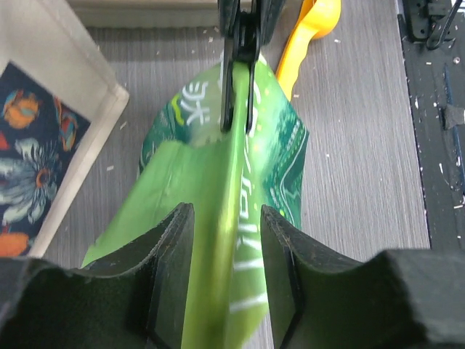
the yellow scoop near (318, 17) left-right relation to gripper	Right.
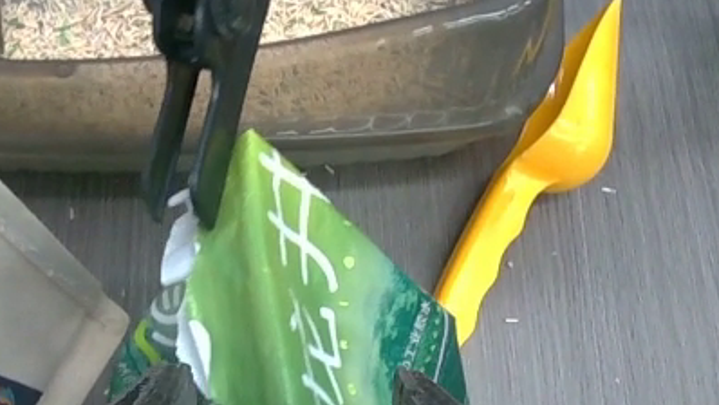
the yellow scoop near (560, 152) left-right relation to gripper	Right.
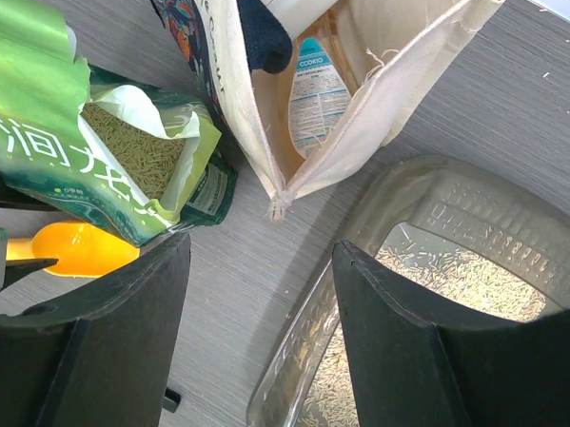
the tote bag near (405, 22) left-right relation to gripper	Right.
